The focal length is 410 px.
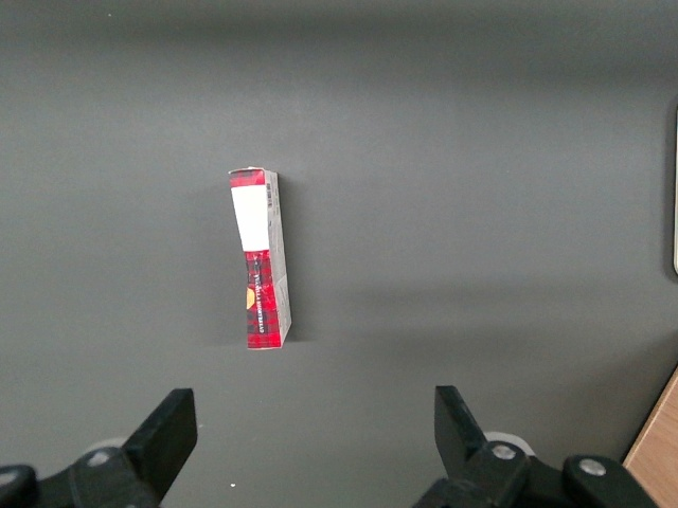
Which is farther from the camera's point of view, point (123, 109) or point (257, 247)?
point (123, 109)

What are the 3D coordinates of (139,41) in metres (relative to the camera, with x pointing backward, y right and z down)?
(-0.492, -0.244, -0.263)

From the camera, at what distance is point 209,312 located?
0.548m

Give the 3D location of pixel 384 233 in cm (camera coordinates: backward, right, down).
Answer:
(-53.0, 5.4, -3.4)

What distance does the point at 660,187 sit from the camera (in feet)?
1.713

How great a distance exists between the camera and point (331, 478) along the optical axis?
597 millimetres

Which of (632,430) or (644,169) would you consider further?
(632,430)

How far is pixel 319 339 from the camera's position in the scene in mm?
555

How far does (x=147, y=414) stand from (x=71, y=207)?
1.040 feet

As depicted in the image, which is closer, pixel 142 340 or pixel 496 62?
pixel 496 62

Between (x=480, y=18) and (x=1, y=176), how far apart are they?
0.578 meters

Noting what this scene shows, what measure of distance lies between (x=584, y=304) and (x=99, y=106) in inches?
26.51

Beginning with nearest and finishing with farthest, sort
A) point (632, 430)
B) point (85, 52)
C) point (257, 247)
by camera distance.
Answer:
point (257, 247)
point (85, 52)
point (632, 430)

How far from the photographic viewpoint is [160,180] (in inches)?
20.40

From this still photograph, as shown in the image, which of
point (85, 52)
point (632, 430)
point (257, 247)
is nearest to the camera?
point (257, 247)

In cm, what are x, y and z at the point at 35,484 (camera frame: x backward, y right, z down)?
(-9.3, -7.0, 5.1)

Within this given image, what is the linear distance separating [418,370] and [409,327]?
65 millimetres

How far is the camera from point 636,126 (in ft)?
1.669

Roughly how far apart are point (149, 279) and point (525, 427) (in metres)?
0.566

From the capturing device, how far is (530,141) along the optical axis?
51.0cm

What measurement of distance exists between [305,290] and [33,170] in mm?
376

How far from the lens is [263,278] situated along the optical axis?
19.01 inches

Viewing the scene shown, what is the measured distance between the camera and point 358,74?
497 mm
